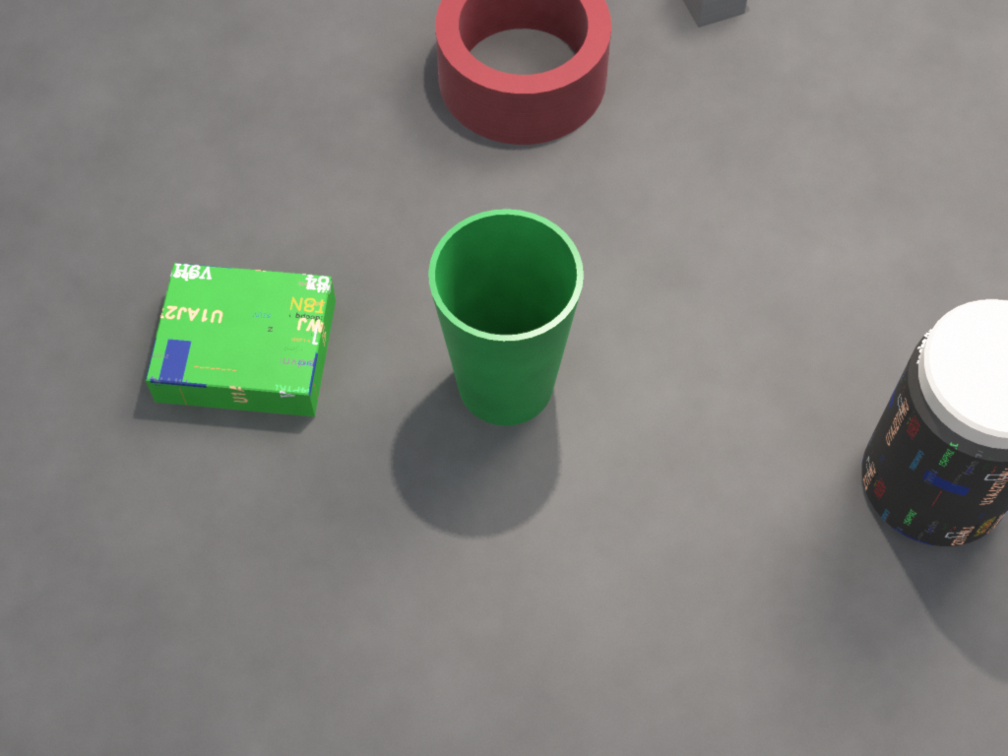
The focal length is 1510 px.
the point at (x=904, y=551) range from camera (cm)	77.9
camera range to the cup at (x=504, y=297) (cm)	79.8
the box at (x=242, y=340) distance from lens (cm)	80.7
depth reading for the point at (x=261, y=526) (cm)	78.6
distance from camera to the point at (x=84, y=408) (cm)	81.9
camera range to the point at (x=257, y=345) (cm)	80.6
